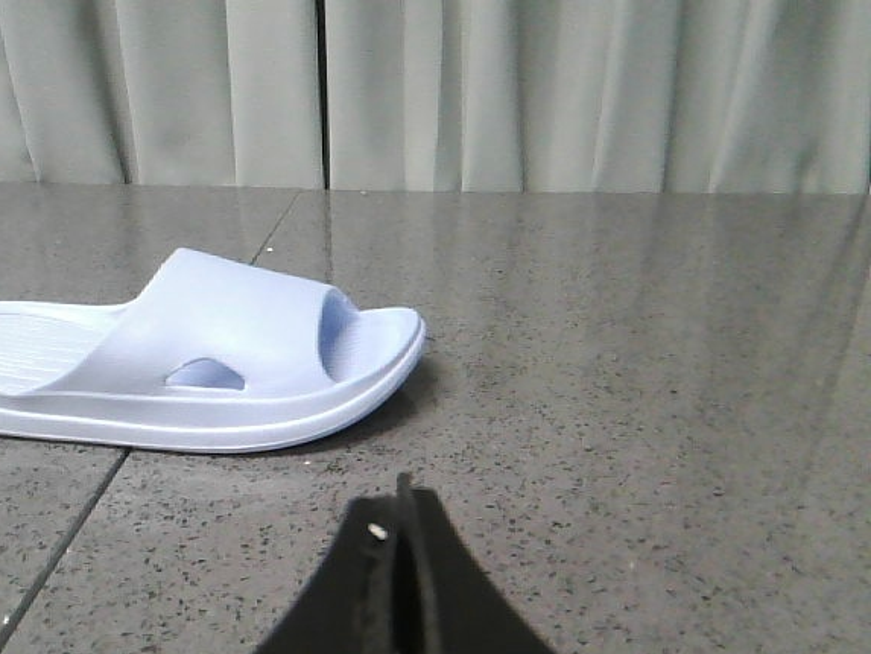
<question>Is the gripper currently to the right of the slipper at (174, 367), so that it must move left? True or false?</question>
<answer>true</answer>
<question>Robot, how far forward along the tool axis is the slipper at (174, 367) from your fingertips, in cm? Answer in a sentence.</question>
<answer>In the pointing direction, the distance still to close between the jaws and the slipper at (174, 367) is 17.6 cm.</answer>
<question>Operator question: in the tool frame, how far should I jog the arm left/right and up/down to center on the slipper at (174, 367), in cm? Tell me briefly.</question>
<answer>It's 8.6 cm left and 4.0 cm down.</answer>
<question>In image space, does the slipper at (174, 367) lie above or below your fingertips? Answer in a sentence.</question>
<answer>The slipper at (174, 367) appears above the fingertips in the 2D image.</answer>
